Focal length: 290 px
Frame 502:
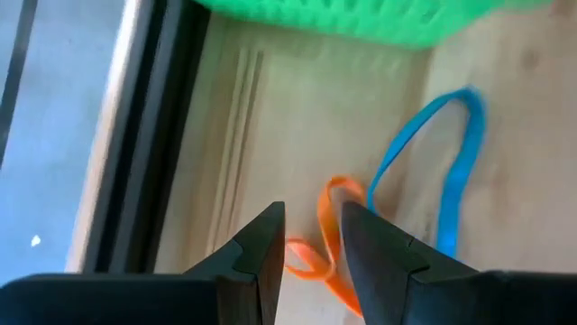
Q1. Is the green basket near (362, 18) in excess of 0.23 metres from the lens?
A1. no

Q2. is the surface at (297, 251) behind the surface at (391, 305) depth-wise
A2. yes

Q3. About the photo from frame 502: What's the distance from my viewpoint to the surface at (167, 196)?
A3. 0.124 metres

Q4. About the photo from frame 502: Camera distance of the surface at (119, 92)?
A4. 0.110 metres

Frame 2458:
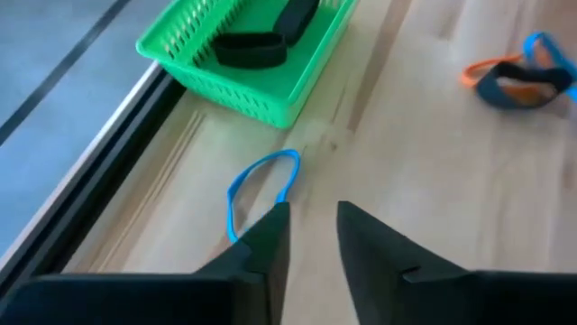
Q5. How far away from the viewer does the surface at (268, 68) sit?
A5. 0.236 metres

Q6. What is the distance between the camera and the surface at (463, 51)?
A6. 0.235 metres

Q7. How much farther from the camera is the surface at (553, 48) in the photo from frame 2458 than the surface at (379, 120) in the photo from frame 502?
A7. 0.113 metres

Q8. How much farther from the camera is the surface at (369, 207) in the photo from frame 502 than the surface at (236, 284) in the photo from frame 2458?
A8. 0.075 metres

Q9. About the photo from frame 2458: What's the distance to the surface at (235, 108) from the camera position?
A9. 0.215 metres

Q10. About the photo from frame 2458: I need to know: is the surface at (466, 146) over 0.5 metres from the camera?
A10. no

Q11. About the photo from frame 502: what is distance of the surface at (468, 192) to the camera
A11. 0.105 metres

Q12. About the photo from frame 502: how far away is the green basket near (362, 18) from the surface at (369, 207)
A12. 0.066 metres

